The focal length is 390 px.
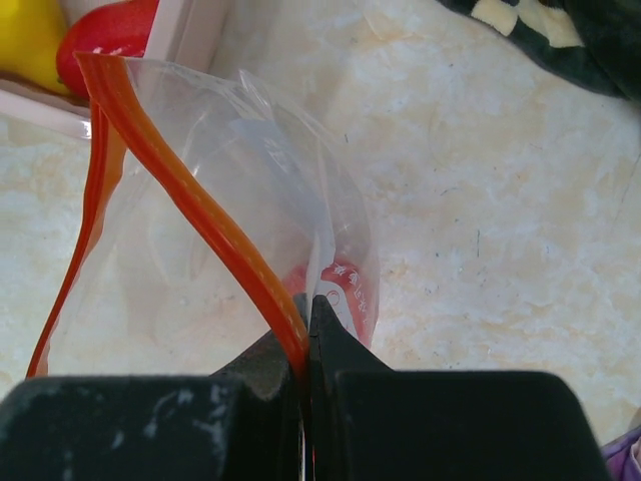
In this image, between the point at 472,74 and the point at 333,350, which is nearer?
the point at 333,350

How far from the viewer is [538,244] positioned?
35.9 centimetres

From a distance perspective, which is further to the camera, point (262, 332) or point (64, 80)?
point (262, 332)

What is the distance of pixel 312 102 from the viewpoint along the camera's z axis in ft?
1.11

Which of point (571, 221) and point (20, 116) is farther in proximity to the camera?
point (571, 221)

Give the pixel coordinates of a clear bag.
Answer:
(250, 190)

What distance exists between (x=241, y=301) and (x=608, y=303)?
1.131 ft

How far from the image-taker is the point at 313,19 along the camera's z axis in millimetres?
331

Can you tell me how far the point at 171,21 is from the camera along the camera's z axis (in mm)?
192

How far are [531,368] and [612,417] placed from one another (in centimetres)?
9.9

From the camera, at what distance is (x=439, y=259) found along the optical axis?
358mm

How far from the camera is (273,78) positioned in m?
0.34

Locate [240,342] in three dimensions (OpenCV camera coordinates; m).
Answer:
(-0.073, 0.091, 0.362)

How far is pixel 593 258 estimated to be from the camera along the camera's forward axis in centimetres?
36.2

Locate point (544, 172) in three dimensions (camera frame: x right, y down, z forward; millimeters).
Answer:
(202, -64, 352)

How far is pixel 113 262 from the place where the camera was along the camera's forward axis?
34.3cm

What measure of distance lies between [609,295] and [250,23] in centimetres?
40.9
